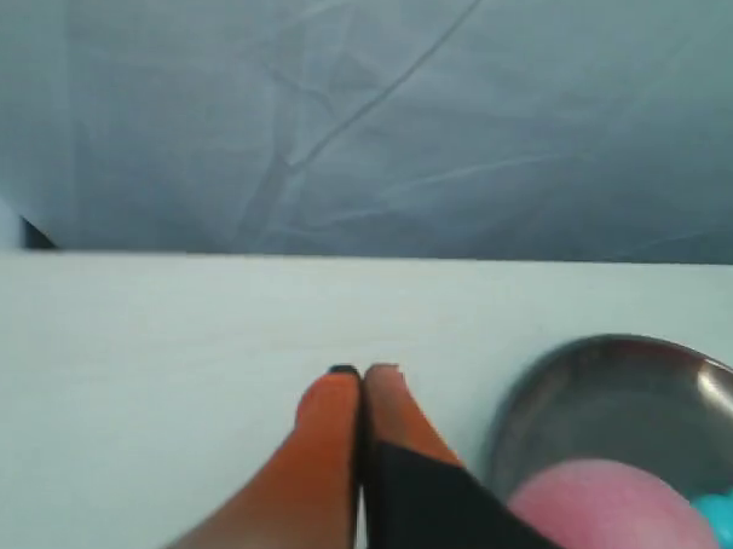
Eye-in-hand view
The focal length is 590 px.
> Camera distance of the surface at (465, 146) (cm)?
Around 45.7cm.
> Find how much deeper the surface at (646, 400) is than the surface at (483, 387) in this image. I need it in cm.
Around 4.5cm.
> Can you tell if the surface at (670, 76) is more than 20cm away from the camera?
Yes.
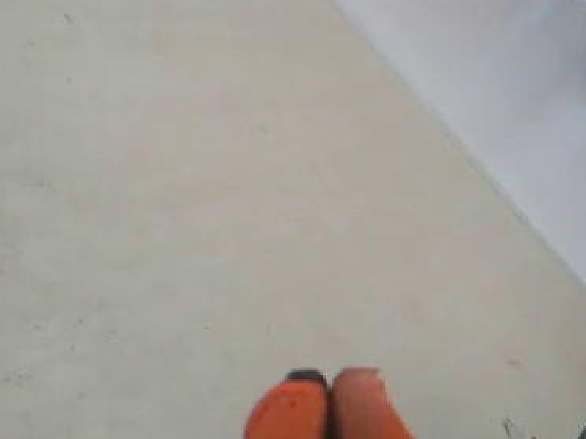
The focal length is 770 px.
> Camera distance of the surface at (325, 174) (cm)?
Around 70.8cm.
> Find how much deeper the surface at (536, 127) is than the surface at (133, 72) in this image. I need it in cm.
Around 54.2cm.
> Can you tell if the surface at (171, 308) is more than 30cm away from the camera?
Yes.
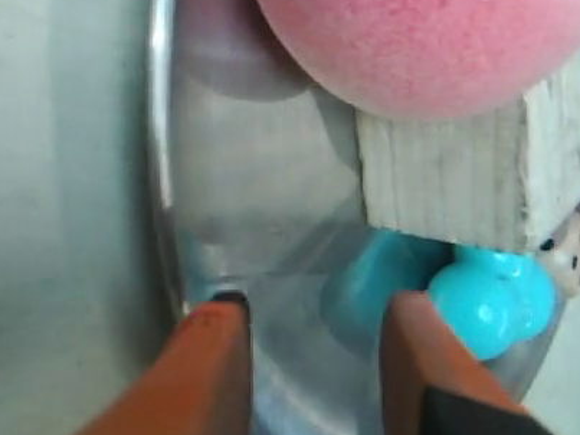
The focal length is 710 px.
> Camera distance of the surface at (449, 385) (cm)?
Around 8.8cm.
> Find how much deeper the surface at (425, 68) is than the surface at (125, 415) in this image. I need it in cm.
Around 4.6cm.
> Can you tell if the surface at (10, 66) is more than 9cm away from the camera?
Yes.
